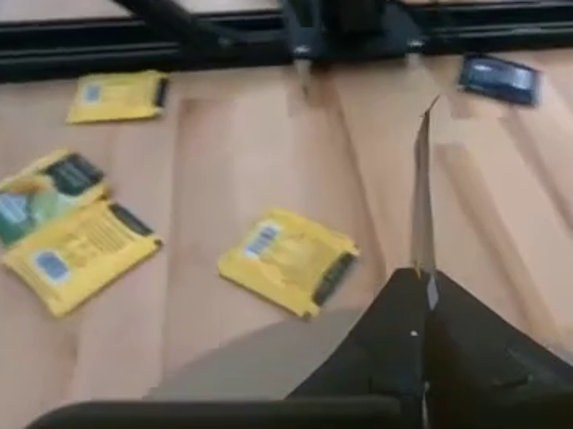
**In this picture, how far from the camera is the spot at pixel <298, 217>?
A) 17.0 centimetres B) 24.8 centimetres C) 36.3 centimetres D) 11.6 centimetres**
C

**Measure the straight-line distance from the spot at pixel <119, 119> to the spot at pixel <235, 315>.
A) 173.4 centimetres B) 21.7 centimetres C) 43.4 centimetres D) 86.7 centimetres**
B

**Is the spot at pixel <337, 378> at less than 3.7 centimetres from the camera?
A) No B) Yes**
A

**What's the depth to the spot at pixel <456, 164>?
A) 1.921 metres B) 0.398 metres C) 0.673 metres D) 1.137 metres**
B

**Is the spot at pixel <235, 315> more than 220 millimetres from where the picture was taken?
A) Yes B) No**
A

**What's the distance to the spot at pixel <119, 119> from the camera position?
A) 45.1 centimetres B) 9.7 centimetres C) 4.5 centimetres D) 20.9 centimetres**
A

